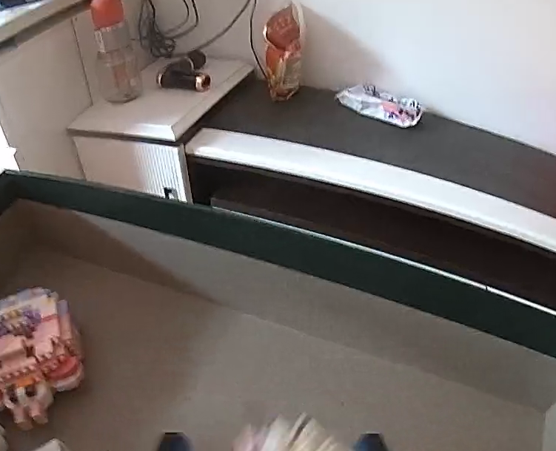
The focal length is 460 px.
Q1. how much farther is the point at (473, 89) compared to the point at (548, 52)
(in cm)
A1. 14 centimetres.

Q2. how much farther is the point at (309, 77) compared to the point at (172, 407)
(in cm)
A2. 96 centimetres.

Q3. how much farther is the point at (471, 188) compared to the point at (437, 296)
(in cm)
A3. 67 centimetres.

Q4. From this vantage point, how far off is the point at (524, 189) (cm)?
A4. 84 centimetres.

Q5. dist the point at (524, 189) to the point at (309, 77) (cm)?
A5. 58 centimetres.

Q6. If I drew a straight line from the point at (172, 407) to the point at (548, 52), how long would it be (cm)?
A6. 105 centimetres.

